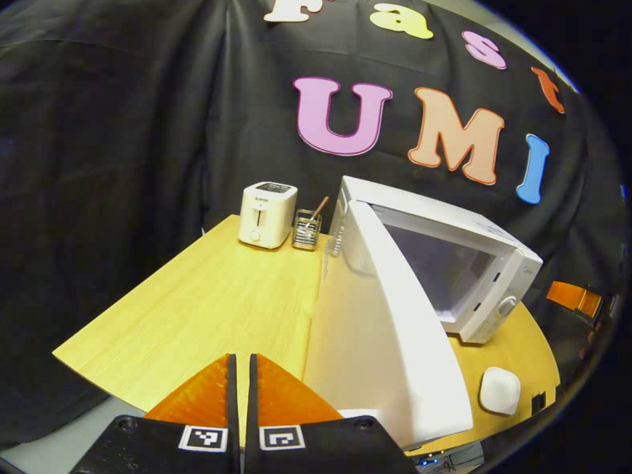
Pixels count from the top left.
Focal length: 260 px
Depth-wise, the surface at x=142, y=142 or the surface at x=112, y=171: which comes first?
the surface at x=112, y=171
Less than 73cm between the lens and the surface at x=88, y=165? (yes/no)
yes
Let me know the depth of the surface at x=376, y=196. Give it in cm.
roughly 43.0cm
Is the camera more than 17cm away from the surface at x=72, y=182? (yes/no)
yes
